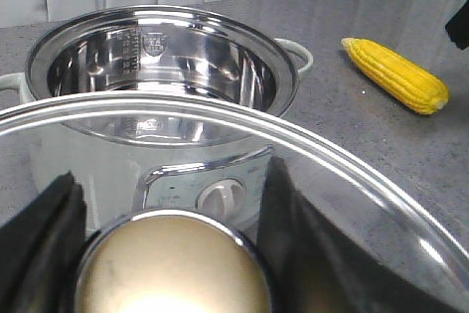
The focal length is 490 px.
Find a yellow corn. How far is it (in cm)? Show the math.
Position in the image: (407, 81)
Edges: (383, 87), (403, 58)
Span in pixels = sqrt((403 - 383)^2 + (87 - 58)^2) = 35 px
Real span ≈ 4.8 cm
Distance = focal length * real span / span in pixels = 490 * 4.8 / 35 = 67.2 cm
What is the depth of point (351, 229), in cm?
16.6
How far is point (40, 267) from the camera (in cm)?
8.6
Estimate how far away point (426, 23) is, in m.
0.879
